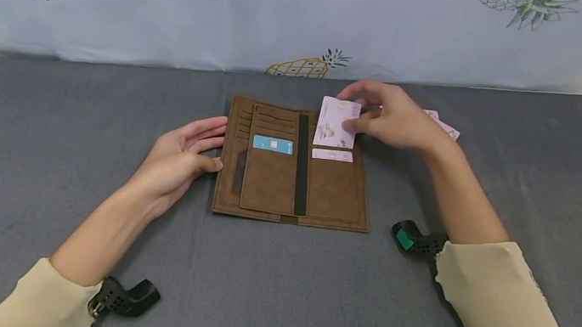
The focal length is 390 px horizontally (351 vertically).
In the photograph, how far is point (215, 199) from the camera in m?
0.475

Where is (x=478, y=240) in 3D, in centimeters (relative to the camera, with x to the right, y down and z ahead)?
(18.5, 8.2, 43.4)

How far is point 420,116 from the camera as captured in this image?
473 millimetres

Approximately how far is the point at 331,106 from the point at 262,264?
0.817ft

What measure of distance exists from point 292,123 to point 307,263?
0.662 ft

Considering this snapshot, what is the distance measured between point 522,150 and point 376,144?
21.3cm

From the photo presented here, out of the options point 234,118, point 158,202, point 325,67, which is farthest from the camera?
point 325,67

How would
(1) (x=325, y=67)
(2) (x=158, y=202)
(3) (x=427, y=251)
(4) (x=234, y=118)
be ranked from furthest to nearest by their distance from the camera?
1. (1) (x=325, y=67)
2. (4) (x=234, y=118)
3. (3) (x=427, y=251)
4. (2) (x=158, y=202)

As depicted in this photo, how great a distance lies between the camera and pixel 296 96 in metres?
0.593

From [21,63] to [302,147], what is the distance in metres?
0.462

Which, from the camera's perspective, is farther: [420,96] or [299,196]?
[420,96]

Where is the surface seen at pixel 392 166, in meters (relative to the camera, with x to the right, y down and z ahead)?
(0.133, 0.002, 0.548)

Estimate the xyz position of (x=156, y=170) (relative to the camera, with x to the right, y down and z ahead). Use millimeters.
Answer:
(-146, 10, 418)

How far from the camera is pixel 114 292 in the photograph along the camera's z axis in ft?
1.283

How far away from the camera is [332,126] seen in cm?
55.1

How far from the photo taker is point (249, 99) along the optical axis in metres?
0.547

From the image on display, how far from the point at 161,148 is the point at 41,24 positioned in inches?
11.28

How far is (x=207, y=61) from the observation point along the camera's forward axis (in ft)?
1.892

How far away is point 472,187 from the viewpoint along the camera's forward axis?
0.438 m

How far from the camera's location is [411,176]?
545 millimetres

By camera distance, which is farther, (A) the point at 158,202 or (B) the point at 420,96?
(B) the point at 420,96

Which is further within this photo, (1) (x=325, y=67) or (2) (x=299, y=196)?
(1) (x=325, y=67)

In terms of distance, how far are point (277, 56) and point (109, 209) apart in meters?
0.342
